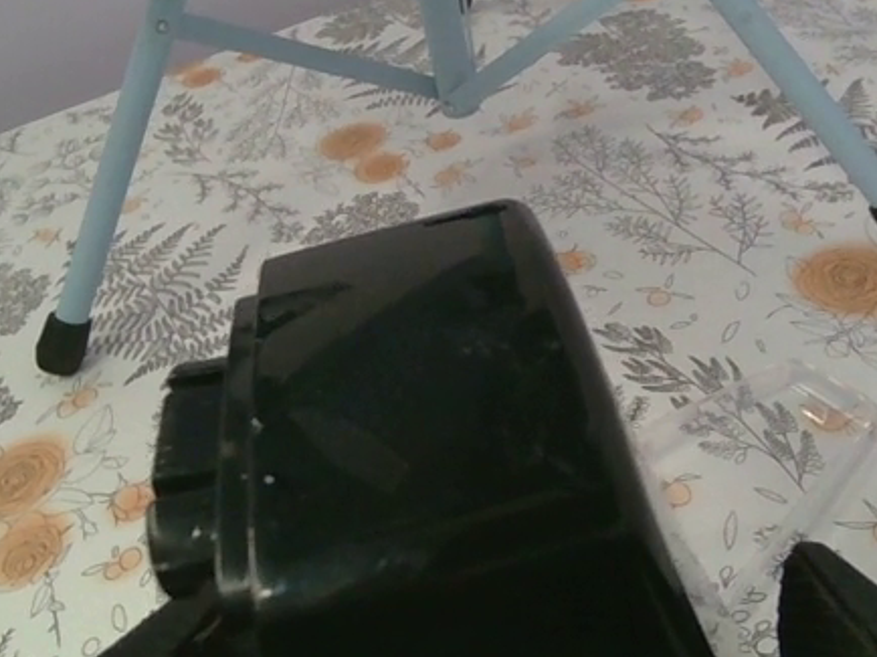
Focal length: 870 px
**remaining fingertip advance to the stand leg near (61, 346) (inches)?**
9.7 in

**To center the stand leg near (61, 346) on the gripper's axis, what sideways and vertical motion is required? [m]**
Left by 0.205 m / down by 0.108 m

